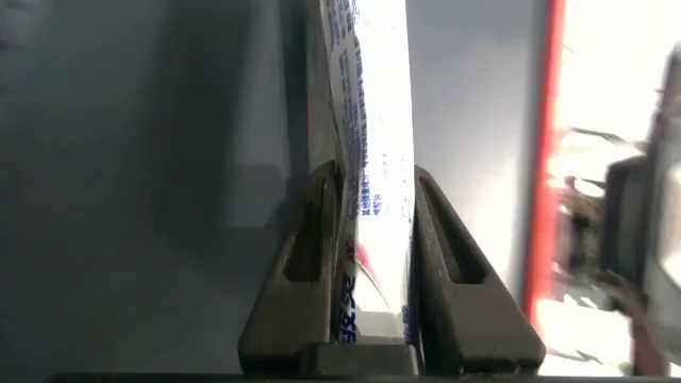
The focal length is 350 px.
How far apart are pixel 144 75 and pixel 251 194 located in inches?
3.28

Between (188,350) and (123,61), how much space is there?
0.489ft

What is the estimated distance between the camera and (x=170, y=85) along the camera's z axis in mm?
178

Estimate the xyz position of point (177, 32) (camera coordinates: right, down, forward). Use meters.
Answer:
(-0.085, -0.086, 0.181)

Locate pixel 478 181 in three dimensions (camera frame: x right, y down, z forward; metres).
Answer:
(0.069, -0.008, 0.174)

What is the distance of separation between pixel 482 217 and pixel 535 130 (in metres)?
0.05

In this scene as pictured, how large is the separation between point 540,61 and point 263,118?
146 mm

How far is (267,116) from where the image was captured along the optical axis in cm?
18.0

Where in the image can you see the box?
(379,86)

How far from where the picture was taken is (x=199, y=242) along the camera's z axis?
17.1 cm

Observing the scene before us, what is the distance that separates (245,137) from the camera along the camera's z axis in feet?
0.58

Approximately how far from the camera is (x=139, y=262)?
168mm

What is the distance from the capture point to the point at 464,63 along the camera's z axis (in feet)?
0.57

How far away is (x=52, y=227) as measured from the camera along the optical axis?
0.17 meters

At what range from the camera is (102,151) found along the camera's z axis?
0.568ft
